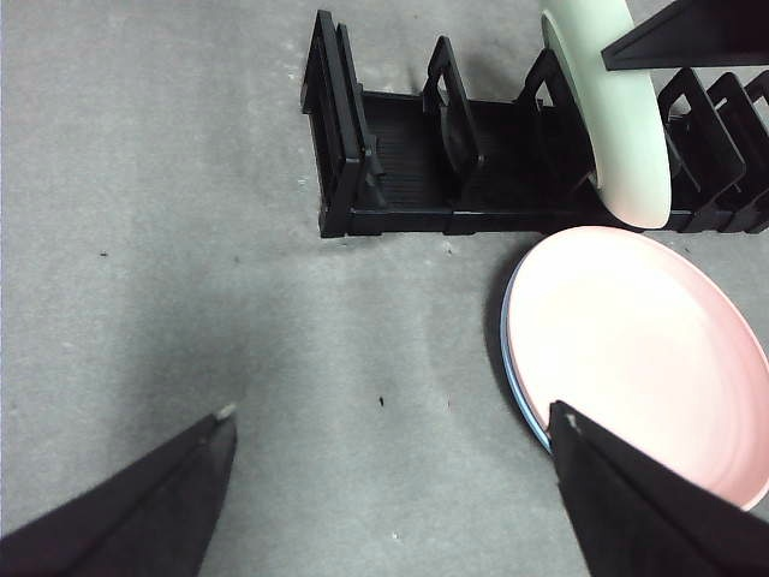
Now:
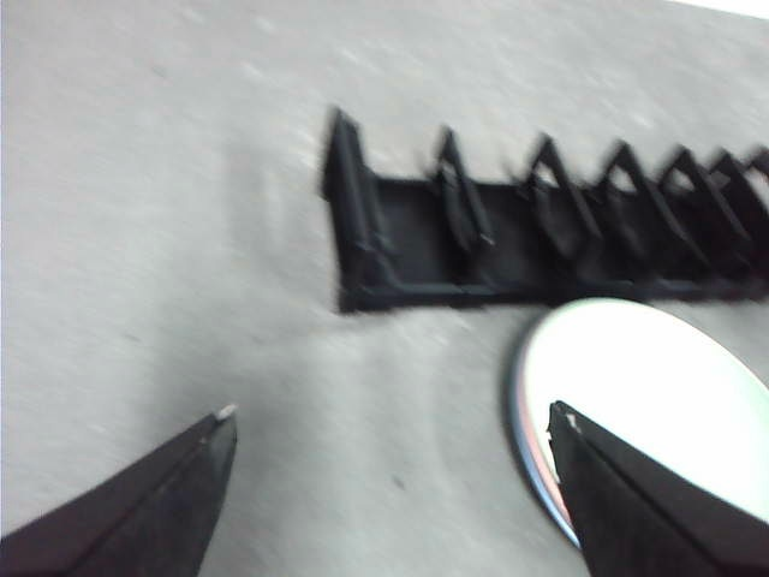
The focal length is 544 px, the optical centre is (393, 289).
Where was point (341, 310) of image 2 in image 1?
[325, 232]
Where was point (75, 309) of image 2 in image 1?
[42, 222]
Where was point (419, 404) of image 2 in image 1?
[405, 327]
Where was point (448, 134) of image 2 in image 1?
[443, 45]
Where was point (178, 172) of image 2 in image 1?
[150, 80]
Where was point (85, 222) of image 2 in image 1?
[51, 131]
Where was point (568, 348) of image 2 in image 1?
[558, 274]
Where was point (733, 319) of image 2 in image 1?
[725, 251]
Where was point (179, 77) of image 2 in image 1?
out of view
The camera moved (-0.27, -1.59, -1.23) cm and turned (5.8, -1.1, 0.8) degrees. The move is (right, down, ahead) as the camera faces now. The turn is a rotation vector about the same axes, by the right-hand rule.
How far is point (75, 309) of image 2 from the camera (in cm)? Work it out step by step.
Match in image 1: (42, 222)
Lens distortion: small
Without the rotation = (42, 222) rotated by (-5.8, 1.1, -0.8) degrees = (58, 283)
Disparity in y = 283 - 309 = -26 px
Pixels from centre = 283 - 289 = -6 px
Depth = (focal length * move down - pixels from centre * move ahead) / disparity = (544 * (-1.59) - (-6) * (-1.23)) / (-26) = (-864.96 - 7.38) / (-26) = -872.34 / (-26) = 33.6 cm
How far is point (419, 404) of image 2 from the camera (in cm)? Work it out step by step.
Match in image 1: (405, 327)
Lens distortion: small
Without the rotation = (405, 327) rotated by (-5.8, 1.1, -0.8) degrees = (417, 383)
Disparity in y = 383 - 404 = -21 px
Pixels from centre = 383 - 289 = 94 px
Depth = (focal length * move down - pixels from centre * move ahead) / disparity = (544 * (-1.59) - 94 * (-1.23)) / (-21) = (-864.96 - (-115.62)) / (-21) = -749.34 / (-21) = 35.7 cm
